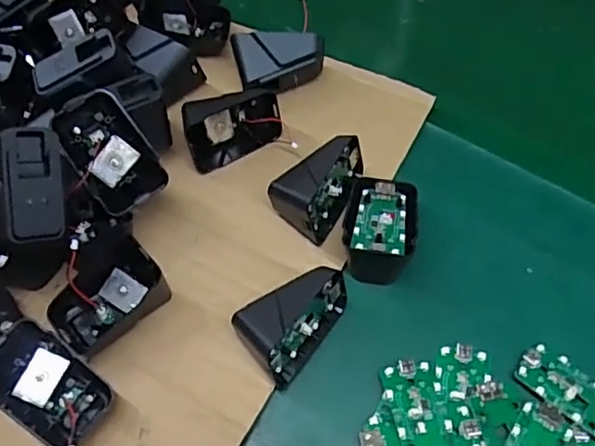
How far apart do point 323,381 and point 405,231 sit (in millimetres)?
103

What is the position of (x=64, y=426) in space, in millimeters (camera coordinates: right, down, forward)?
(-127, 111, 324)

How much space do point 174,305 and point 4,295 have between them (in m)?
0.098

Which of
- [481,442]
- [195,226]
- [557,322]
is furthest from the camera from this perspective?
[195,226]

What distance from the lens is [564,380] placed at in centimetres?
34.0

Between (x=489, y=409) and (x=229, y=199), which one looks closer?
(x=489, y=409)

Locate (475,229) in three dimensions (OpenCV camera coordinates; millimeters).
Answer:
(118, 4, 392)

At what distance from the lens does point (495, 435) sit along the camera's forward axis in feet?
1.064

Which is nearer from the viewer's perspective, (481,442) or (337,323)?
(481,442)

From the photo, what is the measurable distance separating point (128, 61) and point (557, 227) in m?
0.325

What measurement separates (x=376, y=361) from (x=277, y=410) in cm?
6.4

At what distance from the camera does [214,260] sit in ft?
1.290

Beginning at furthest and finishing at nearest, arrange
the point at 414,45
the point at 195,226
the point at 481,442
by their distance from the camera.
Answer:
the point at 414,45, the point at 195,226, the point at 481,442

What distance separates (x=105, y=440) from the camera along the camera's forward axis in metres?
0.333

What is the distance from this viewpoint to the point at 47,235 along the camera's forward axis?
13.13 inches

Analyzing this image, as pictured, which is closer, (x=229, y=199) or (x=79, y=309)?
(x=79, y=309)

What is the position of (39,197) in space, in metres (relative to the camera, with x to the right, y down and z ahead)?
(-0.142, -0.014, 0.327)

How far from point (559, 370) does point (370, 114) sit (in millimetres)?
217

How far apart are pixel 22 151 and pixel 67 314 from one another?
10.4 cm

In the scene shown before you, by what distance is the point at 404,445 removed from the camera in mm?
319

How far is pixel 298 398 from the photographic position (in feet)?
1.137

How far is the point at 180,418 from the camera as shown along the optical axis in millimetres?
334

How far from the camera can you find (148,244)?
0.400 meters
